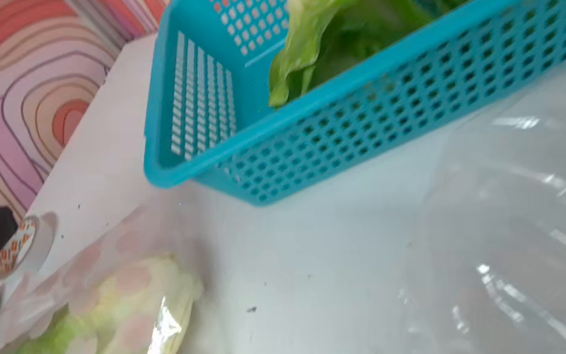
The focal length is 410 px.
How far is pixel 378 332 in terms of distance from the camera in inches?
10.43

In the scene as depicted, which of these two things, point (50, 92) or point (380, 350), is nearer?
point (380, 350)

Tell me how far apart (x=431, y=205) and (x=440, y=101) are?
6.5 cm

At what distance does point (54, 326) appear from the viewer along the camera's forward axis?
29.9cm

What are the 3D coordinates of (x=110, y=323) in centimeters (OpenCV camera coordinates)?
(-12.8, 10.0, 28.4)

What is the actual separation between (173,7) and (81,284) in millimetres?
284

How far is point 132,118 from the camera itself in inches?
22.67

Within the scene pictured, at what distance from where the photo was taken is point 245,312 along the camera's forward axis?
31.5cm

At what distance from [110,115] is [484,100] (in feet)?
1.71

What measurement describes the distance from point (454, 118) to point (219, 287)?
0.710ft

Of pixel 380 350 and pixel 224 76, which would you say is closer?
pixel 380 350

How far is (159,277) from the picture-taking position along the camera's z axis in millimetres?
300

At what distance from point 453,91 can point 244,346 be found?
21.8 centimetres

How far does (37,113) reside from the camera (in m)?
0.66

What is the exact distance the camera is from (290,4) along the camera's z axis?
33.3 cm

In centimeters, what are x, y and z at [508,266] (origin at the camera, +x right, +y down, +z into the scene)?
(12.2, 4.6, 25.3)

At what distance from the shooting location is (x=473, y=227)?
272 mm

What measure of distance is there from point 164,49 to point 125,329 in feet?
0.78

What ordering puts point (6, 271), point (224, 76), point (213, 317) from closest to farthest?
point (213, 317) < point (224, 76) < point (6, 271)

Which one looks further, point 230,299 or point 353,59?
point 230,299

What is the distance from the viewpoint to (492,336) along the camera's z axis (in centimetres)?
23.9

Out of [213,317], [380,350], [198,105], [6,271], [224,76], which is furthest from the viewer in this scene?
[6,271]

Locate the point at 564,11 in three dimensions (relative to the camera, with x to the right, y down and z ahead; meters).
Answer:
(0.150, -0.085, 0.249)
